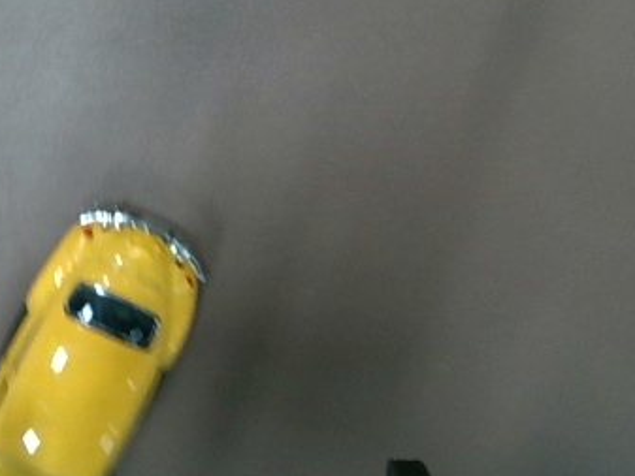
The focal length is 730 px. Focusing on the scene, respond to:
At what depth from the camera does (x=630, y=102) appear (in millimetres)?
229

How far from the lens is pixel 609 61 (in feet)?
0.739

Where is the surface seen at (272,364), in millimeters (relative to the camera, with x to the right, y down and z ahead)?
(-14, 38, 221)

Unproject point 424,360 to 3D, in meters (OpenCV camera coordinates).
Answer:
(0.032, 0.037, 0.231)

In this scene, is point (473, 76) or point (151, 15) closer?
point (151, 15)

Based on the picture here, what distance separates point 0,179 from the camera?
7.64 inches

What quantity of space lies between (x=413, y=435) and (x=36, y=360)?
11.9cm

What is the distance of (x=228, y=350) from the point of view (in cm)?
21.8

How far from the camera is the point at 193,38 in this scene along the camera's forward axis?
0.651 ft

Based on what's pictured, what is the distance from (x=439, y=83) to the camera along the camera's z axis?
216 millimetres

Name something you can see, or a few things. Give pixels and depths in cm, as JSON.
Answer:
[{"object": "car", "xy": [76, 382], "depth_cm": 17.4}]

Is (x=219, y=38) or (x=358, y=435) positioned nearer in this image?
(x=219, y=38)

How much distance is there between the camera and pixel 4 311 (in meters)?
0.201

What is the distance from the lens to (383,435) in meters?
0.233

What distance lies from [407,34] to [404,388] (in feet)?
0.348

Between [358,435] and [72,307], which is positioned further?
[358,435]

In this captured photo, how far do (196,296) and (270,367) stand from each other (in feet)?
0.103

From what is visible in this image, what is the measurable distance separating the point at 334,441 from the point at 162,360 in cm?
6.7
